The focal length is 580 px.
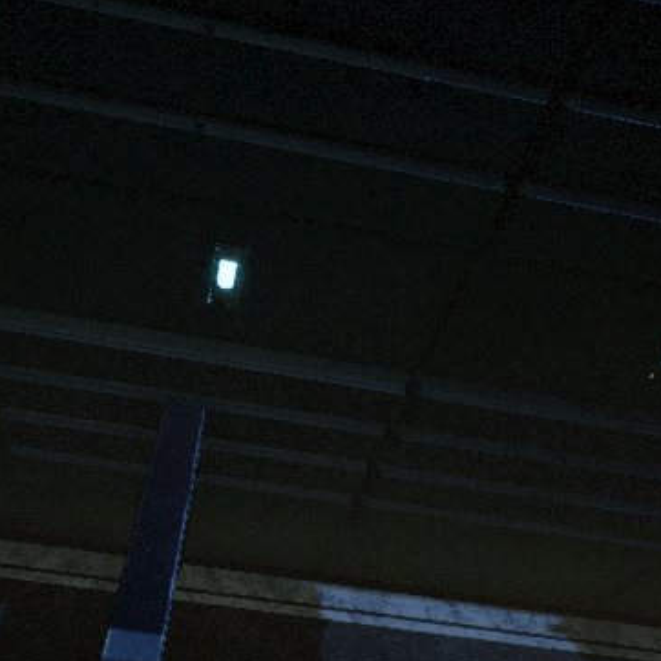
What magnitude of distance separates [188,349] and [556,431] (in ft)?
17.7

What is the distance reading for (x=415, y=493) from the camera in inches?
388

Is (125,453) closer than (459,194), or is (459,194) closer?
(459,194)

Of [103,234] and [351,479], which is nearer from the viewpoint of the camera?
[103,234]

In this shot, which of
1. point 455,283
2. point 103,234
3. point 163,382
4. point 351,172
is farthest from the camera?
point 163,382

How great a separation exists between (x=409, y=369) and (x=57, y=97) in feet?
17.9

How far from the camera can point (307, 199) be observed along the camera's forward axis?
20.3 ft

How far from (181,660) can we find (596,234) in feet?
31.5

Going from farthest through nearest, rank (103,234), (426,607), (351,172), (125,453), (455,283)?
(426,607), (125,453), (455,283), (103,234), (351,172)

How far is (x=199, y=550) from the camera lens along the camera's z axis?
37.8 feet

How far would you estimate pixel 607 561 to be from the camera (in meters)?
11.4

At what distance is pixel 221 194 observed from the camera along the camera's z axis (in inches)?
240

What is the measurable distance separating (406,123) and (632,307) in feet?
12.9

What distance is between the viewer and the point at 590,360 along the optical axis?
819cm

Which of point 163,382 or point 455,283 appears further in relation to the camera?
point 163,382

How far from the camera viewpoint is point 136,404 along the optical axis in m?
8.28

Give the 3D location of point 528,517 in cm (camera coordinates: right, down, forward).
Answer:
(329, 315, 1037)

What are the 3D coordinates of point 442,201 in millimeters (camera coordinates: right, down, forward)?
(1149, -1363, 6258)

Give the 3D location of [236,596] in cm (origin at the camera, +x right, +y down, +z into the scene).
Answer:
(-188, 517, 1141)

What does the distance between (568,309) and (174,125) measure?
5194mm

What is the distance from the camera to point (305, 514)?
10261mm

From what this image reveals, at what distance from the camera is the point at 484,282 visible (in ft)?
23.8

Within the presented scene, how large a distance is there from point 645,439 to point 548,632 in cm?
590
